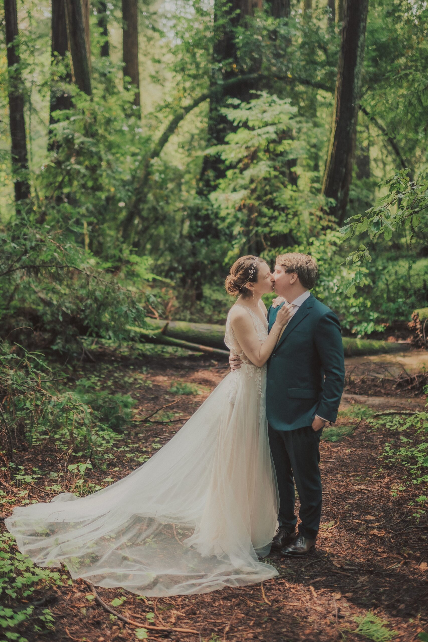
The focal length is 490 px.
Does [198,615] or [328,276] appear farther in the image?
[328,276]

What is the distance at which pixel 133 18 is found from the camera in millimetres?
16188

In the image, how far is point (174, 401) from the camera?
267 inches

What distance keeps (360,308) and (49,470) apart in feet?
24.3

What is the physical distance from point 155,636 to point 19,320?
17.6ft

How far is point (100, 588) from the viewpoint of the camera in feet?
9.86

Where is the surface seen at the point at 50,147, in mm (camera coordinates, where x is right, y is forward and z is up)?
(-2915, 8719, 3100)

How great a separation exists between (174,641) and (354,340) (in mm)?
7795

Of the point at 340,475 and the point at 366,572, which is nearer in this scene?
the point at 366,572

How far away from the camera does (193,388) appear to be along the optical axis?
8.04 m

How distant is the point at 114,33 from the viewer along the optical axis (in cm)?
2273

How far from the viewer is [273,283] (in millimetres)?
3691

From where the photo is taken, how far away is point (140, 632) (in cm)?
265

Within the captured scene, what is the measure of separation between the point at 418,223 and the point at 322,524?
2.51 m

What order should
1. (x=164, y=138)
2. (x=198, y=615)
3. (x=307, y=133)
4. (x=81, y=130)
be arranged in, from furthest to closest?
(x=164, y=138) → (x=307, y=133) → (x=81, y=130) → (x=198, y=615)

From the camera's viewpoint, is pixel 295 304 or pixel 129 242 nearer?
pixel 295 304

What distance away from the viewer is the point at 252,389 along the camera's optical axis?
3.71 m

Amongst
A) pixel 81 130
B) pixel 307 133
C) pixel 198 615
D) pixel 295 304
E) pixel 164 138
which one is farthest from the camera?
pixel 164 138

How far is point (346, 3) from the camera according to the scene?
9.57 meters

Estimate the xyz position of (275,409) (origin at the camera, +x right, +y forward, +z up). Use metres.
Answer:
(0.44, 3.54, -0.64)

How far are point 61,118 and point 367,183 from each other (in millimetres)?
9235

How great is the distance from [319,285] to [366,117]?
15.4 ft

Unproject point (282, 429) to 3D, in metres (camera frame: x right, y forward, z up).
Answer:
(0.48, 3.44, -0.77)
